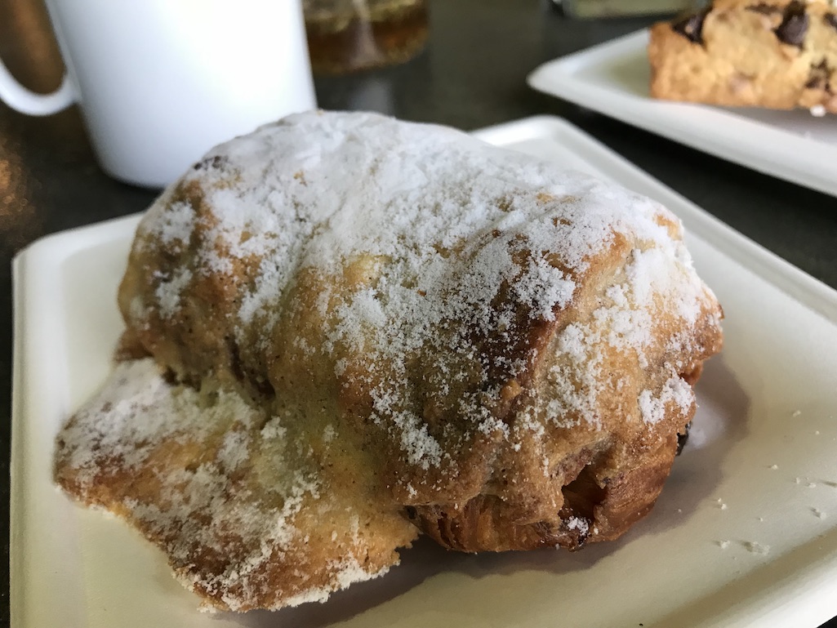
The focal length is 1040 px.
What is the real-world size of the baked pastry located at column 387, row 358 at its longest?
Approximately 13.0 centimeters

